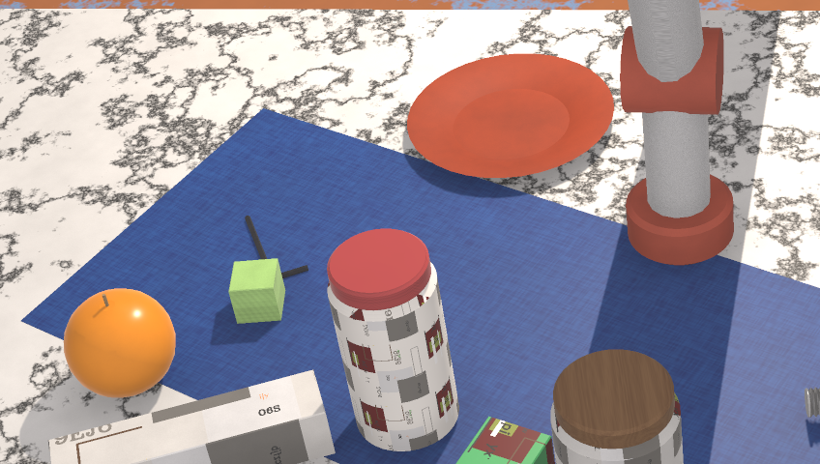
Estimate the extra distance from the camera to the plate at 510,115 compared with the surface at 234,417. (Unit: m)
0.28m.
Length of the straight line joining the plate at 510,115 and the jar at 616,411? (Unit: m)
0.47m.
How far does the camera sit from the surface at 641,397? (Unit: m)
1.01m.
